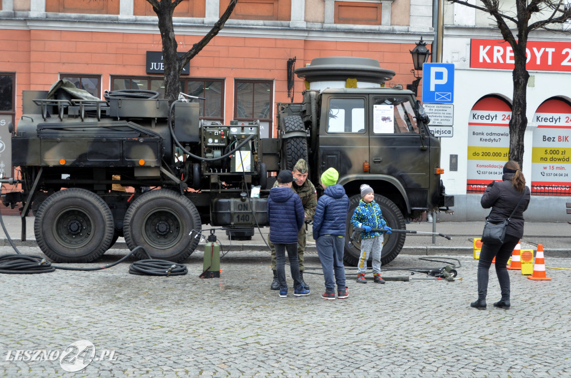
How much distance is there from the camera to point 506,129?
36290 millimetres

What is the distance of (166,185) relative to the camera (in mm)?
20621

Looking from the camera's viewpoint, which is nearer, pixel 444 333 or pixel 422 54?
pixel 444 333

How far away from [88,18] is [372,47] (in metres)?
7.64

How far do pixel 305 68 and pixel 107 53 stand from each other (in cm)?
1194

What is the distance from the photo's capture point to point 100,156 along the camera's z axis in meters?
19.4

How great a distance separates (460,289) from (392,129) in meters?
4.32

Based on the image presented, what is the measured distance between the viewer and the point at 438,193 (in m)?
20.6

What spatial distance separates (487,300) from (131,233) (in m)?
6.33

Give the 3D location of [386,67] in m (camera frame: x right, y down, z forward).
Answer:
(2.72, -3.29, 35.34)

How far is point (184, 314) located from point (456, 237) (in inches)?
603

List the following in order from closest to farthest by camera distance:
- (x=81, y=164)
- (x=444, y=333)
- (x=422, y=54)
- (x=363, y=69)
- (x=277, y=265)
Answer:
1. (x=444, y=333)
2. (x=277, y=265)
3. (x=81, y=164)
4. (x=363, y=69)
5. (x=422, y=54)

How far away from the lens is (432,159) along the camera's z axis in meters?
20.5

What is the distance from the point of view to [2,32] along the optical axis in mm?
34137

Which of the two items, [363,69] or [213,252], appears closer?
[213,252]

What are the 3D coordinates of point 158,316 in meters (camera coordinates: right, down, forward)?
(-1.27, 1.28, 13.13)

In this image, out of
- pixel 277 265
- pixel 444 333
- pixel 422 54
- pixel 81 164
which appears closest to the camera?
pixel 444 333

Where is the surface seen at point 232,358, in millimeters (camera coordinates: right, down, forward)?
(-421, 1351, 10456)

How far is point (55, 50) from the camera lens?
3417cm

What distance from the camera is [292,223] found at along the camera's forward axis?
15377mm

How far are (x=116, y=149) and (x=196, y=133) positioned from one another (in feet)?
4.19

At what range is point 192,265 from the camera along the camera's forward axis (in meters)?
20.2

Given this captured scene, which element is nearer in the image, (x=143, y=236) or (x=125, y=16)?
(x=143, y=236)
